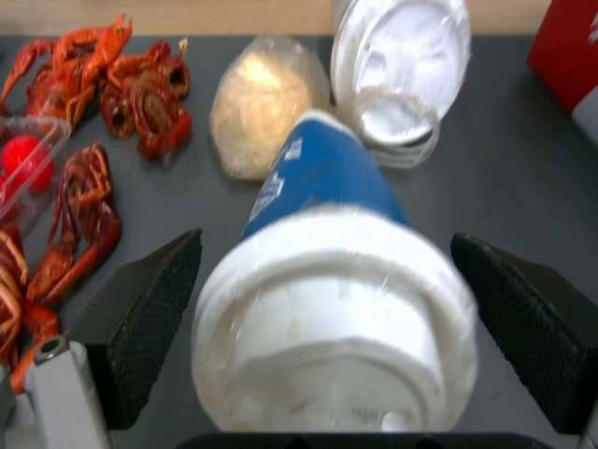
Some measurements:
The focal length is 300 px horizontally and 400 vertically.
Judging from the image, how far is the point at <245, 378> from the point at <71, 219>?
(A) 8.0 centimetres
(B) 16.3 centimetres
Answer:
(B)
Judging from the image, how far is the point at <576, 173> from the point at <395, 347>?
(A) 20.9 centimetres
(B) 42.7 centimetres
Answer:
(A)
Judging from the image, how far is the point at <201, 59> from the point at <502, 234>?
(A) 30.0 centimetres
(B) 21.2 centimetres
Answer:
(A)
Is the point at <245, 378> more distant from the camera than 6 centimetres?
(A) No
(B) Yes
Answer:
(B)
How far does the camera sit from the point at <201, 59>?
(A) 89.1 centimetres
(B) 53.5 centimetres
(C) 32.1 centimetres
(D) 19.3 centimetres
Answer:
(C)
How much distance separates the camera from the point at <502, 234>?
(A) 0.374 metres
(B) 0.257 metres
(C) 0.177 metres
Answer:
(C)
